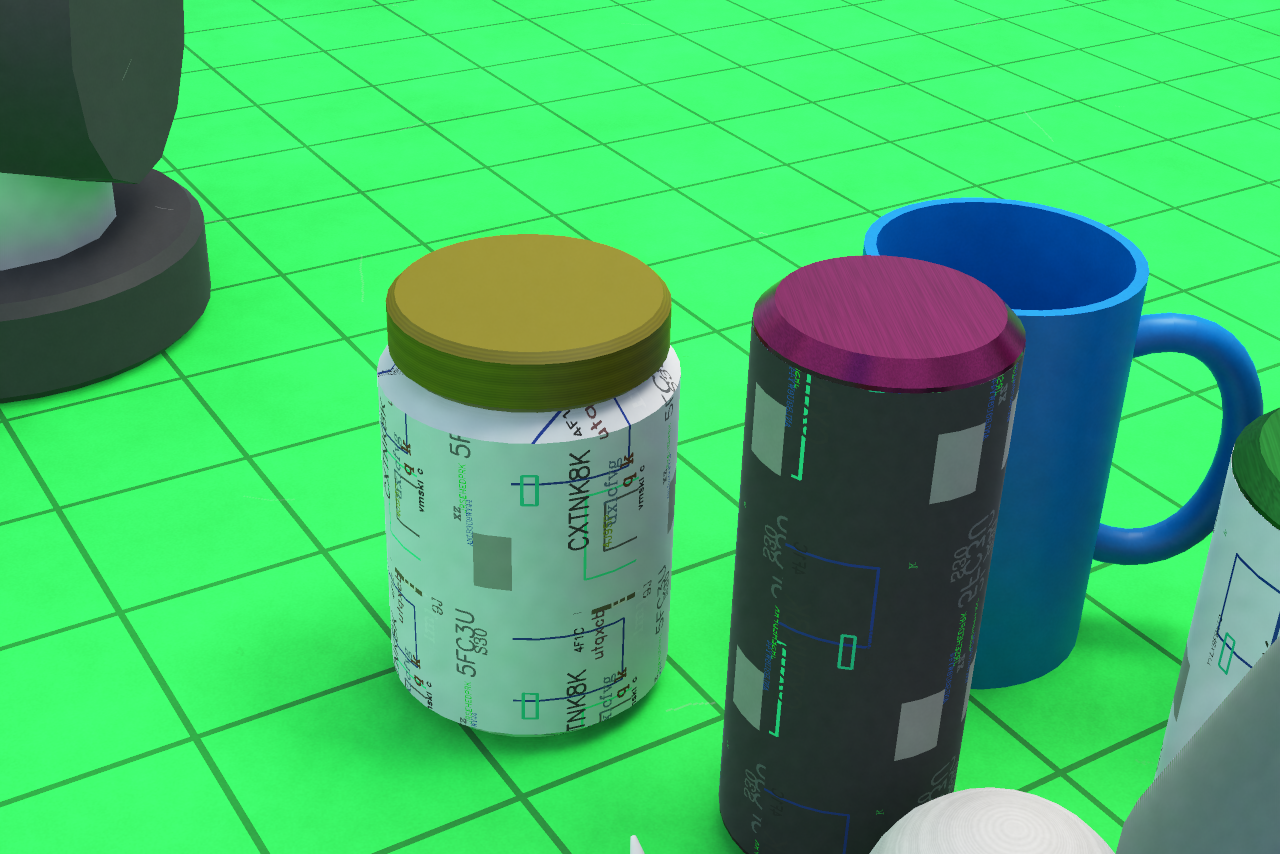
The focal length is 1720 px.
The estimated depth of the jar @ <529, 480> from the camera is 37.9 cm.
As for the can @ <861, 546> and the spot at <704, 267>, the farther away is the spot at <704, 267>.
The estimated distance from the jar @ <529, 480> to the can @ <861, 546> is 8.3 cm.
Checking the spot at <889, 366> against the spot at <408, 578>, the farther from the camera turns out to be the spot at <408, 578>.
The distance from the camera to the spot at <892, 58> exceeds that to the spot at <651, 556> by 47.6 cm.
The estimated depth of the spot at <23, 191> from the camera is 55.3 cm.
Measured from the camera, the spot at <381, 328> is 60.9 cm away.
